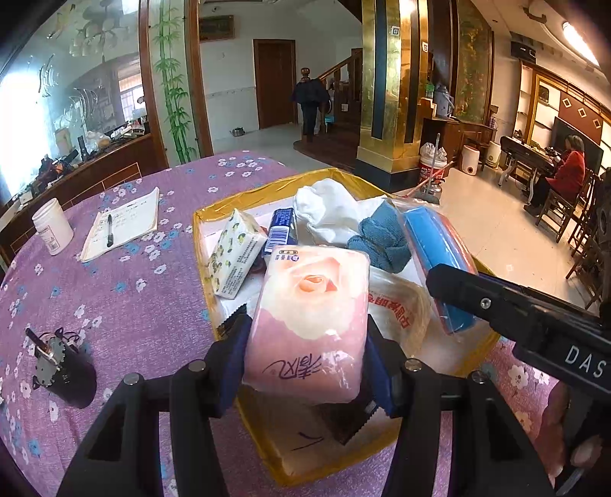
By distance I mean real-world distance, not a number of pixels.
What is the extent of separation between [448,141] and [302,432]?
288.6cm

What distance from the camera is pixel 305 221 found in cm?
23.5

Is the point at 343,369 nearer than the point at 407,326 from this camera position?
Yes

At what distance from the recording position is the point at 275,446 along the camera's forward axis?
0.409 ft

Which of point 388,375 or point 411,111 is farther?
point 411,111

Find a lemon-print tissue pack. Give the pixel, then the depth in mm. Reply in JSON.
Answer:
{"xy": [234, 256], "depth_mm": 201}

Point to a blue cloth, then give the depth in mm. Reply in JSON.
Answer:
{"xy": [380, 237], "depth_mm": 180}

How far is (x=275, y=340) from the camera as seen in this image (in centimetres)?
9.7

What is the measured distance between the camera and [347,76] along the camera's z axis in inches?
110.78

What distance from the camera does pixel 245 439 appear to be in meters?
0.129

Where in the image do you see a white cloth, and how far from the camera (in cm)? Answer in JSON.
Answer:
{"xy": [328, 210], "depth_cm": 23.1}

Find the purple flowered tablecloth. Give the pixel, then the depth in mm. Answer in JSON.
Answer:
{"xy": [125, 291], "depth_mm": 236}

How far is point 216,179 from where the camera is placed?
475mm

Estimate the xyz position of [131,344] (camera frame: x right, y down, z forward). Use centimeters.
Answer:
(-18.0, 8.9, 18.2)

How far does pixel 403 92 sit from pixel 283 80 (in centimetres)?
363.2

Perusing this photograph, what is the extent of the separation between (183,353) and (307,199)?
195 millimetres

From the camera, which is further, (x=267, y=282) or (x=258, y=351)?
(x=267, y=282)

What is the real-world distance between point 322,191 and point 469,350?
0.215 metres

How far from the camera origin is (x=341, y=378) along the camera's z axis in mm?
86

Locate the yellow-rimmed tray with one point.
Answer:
(202, 245)

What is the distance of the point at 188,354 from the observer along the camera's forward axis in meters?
0.183

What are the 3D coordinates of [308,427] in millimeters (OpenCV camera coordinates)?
(3, 121, 136)

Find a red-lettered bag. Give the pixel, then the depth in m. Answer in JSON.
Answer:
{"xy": [393, 306], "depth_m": 0.163}
